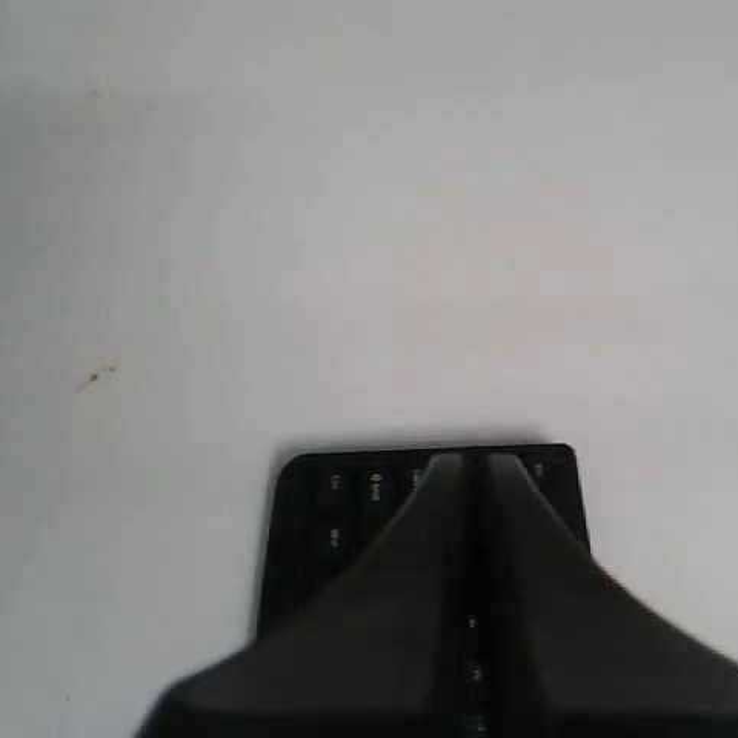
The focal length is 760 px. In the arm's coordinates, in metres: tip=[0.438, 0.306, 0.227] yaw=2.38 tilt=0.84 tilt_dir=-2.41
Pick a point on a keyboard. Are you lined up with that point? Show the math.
Keyboard: pixel (334, 503)
Where the gripper would land if lowered vertically: (410, 668)
Gap right in the image ~ -0.038 m
Gap up in the image ~ 0.066 m
Image right, in the arm's axes = (cos(yaw), sin(yaw)) = (cos(2.38), sin(2.38)) = (-0.724, 0.690)
Image up, in the arm's axes = (-sin(yaw), cos(yaw)) = (-0.690, -0.724)
Move = gap right * image right + gap up * image up = -0.038 * (-0.724, 0.690) + 0.066 * (-0.690, -0.724) = (-0.018, -0.074) m
Goal = tip + move = (0.438, 0.306) + (-0.018, -0.074) = (0.420, 0.232) m
Length of the move = sqrt((-0.018)**2 + (-0.074)**2) = 0.076 m
Lined up (within 0.02 m)? 0.076 >= 0.02, so no
